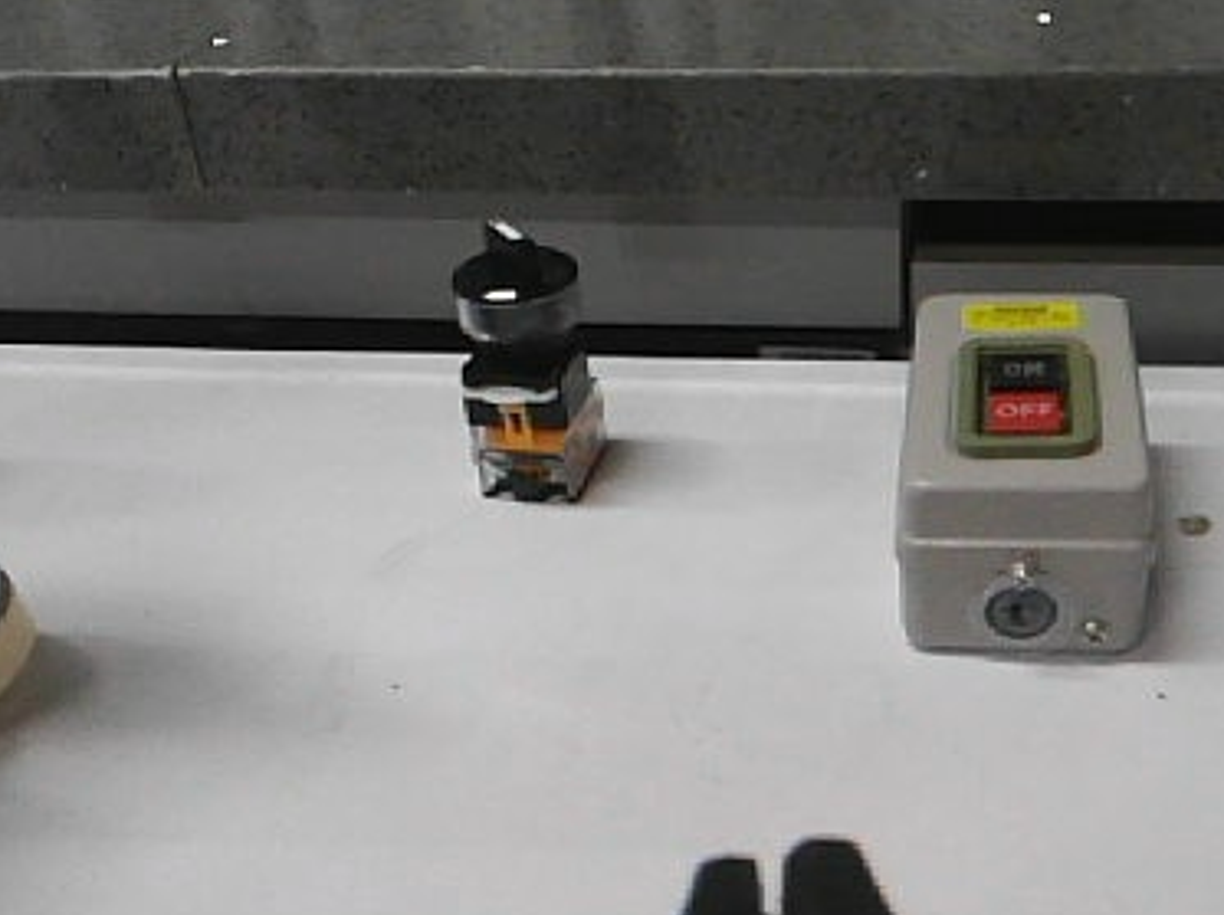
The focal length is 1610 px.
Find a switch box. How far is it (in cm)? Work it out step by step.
Position in the image: (1025, 470)
Edges: (900, 473), (1150, 473)
Apparent span = 1150 - 900 = 250 px
Actual span ≈ 5.6 cm
Distance = focal length × actual span / apparent span = 1610 × 5.6 / 250 = 36.1 cm
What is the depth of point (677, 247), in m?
0.520
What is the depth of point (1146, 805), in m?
0.345
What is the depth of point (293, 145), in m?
0.501
